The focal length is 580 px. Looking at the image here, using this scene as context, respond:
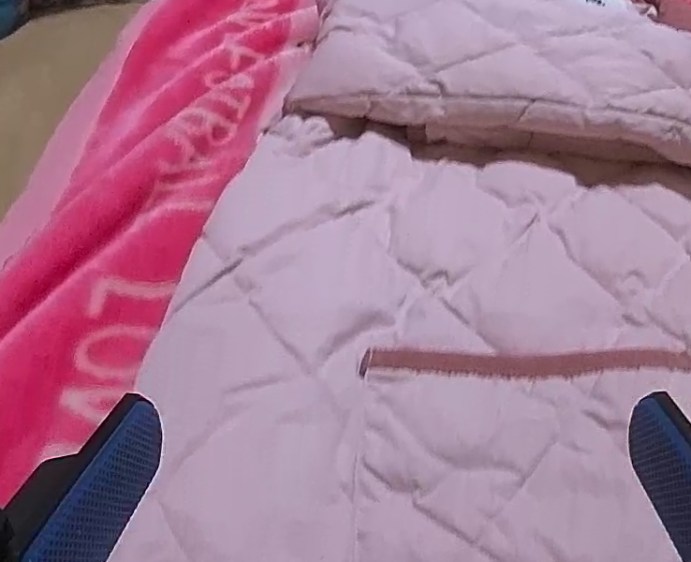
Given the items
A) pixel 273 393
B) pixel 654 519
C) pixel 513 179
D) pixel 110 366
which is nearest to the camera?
pixel 654 519

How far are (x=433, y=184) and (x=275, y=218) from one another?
0.086 m

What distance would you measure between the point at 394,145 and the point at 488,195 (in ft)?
0.204

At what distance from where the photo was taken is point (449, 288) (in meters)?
0.242

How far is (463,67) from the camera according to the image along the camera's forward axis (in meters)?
0.312

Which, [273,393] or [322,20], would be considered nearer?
[273,393]

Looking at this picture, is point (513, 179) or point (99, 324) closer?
point (99, 324)

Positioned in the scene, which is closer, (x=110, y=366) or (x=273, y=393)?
(x=273, y=393)

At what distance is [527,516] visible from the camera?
16.6 cm

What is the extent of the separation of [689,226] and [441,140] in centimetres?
15.0

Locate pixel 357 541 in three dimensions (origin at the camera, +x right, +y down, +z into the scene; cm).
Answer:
(0.2, 7.9, 16.1)

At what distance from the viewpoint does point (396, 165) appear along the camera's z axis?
11.98 inches

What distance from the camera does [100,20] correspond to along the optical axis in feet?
1.889

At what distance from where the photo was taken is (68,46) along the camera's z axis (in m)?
0.535

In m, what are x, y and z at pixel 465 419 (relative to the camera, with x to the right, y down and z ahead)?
(0.041, 0.048, 0.194)

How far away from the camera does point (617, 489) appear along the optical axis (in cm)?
16.8

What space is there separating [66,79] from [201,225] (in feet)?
0.984

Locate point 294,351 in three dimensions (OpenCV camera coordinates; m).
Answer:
(-0.019, 0.026, 0.213)

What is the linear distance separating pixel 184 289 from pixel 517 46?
0.240 metres

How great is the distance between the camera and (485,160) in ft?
1.022

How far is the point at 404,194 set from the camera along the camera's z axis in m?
0.287

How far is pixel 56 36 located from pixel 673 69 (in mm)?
612

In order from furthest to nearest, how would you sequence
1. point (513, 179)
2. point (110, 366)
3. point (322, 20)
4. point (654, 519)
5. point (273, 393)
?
point (322, 20), point (513, 179), point (110, 366), point (273, 393), point (654, 519)
